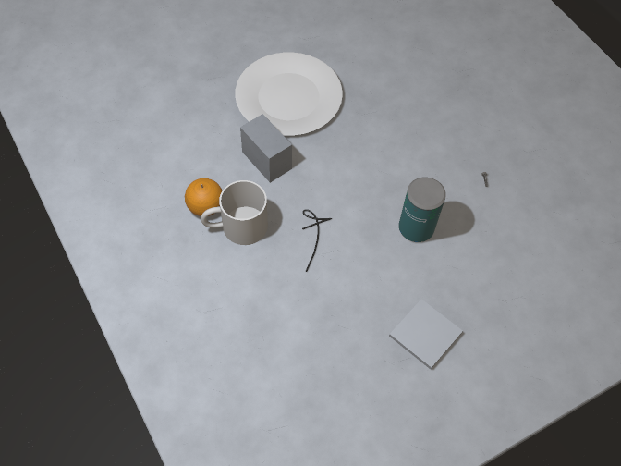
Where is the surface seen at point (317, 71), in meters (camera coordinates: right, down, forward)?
(0.014, -0.334, 1.578)

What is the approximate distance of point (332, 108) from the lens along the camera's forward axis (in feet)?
5.009

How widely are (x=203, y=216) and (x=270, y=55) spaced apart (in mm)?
439

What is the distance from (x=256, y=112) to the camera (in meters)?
1.522

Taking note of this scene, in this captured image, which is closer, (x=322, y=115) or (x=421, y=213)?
(x=421, y=213)

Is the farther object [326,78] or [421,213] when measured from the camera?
[326,78]

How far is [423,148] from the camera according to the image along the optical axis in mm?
1501

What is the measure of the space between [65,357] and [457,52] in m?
1.288

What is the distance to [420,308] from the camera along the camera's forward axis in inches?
51.91

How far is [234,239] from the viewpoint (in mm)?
1373

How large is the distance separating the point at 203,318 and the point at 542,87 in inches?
33.36

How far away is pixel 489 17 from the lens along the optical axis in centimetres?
168.3

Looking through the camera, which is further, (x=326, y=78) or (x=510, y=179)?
(x=326, y=78)

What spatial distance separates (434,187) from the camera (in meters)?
1.309

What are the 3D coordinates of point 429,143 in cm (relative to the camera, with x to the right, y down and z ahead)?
(23.4, -17.6, 150.7)

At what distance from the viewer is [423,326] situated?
4.270 feet

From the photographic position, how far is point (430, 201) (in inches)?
50.97

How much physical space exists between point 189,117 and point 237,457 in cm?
68.3

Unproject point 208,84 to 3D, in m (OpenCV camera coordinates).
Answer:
(-0.211, -0.307, 1.568)

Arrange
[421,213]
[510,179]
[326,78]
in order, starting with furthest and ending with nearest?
[326,78] → [510,179] → [421,213]

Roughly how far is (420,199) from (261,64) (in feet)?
1.640

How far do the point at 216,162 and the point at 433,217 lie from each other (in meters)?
0.436

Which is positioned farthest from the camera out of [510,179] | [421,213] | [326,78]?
[326,78]
